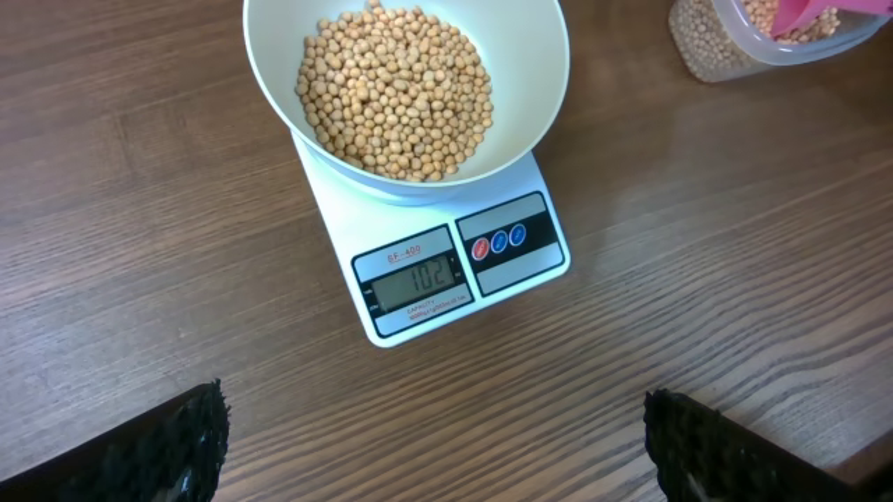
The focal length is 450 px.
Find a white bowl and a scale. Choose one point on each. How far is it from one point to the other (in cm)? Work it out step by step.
White bowl: at (516, 29), depth ≈ 27.7 cm
Scale: at (444, 257), depth ≈ 30.0 cm
Difference in the image plane ≈ 14.7 cm
Depth difference = 30.0 − 27.7 = 2.3 cm
Total distance = √(difference in the image plane² + depth difference²) = √(14.7² + 2.3²) = 14.9 cm
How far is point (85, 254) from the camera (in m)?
0.273
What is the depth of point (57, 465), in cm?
6.0
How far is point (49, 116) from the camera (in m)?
0.281
